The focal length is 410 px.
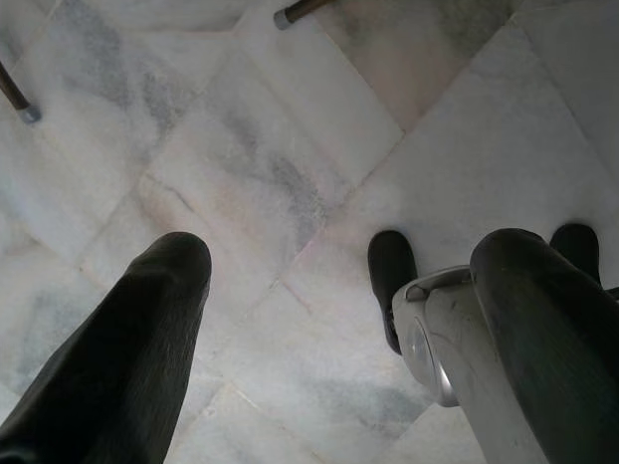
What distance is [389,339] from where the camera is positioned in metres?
0.595

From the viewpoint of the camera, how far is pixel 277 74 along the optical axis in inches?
23.18

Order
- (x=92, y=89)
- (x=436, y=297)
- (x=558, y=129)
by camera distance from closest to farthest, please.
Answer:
(x=436, y=297)
(x=558, y=129)
(x=92, y=89)

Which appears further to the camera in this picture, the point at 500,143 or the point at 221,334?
the point at 221,334

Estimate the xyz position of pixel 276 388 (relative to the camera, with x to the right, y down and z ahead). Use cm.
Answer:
(-5.2, 24.4, 63.0)

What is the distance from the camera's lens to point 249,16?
586 mm

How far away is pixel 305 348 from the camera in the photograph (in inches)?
24.46

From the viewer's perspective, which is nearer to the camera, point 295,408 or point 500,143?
point 500,143

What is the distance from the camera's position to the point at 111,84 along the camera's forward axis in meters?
0.609

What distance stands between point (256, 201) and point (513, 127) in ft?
1.257

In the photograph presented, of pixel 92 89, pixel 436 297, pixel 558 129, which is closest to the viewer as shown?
pixel 436 297

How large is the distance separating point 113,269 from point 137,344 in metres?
0.634

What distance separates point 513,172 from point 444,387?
15.68 inches

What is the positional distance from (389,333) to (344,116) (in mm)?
321

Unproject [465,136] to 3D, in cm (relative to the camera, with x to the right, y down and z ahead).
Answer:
(22.2, -13.5, 57.3)

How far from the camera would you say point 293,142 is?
0.596 metres

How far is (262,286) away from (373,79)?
0.346 metres

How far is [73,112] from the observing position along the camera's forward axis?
0.617 meters

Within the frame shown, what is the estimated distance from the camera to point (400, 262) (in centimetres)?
56.7

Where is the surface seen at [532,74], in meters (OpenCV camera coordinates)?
(0.312, -0.220, 0.559)

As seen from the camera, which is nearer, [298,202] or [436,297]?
[436,297]

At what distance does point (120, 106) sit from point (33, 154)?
0.161 metres

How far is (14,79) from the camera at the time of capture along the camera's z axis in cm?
61.9
